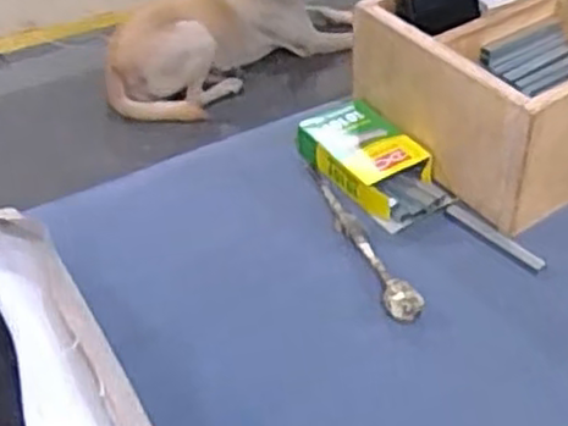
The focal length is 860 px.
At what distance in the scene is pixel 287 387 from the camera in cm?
62.7

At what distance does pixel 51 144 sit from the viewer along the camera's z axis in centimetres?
222.5

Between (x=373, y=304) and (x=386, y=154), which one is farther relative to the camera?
(x=386, y=154)

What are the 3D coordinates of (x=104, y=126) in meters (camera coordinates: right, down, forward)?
(-0.452, -0.220, 2.228)

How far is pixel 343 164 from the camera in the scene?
778 mm

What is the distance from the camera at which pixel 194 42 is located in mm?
2193

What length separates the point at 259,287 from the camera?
697mm

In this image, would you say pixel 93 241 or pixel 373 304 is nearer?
pixel 373 304

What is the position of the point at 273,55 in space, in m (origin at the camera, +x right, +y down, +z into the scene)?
(-0.031, -0.443, 2.423)

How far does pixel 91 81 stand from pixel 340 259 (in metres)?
1.74

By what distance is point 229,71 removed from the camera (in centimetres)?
233.0

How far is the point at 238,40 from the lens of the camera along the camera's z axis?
241.3 cm

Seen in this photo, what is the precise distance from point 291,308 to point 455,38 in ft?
0.93

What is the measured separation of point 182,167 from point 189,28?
145.6 cm

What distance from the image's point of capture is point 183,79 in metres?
2.24

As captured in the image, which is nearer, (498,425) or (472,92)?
(498,425)

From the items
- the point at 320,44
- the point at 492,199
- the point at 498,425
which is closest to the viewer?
the point at 498,425

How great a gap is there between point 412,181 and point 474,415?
0.23 m

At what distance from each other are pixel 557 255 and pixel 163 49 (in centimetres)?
166.1

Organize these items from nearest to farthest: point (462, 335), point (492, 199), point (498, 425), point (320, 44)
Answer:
point (498, 425) < point (462, 335) < point (492, 199) < point (320, 44)

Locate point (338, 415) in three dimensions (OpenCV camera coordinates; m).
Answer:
(0.039, 0.142, 0.612)

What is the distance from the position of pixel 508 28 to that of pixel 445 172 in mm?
152

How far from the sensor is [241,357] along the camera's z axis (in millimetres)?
647
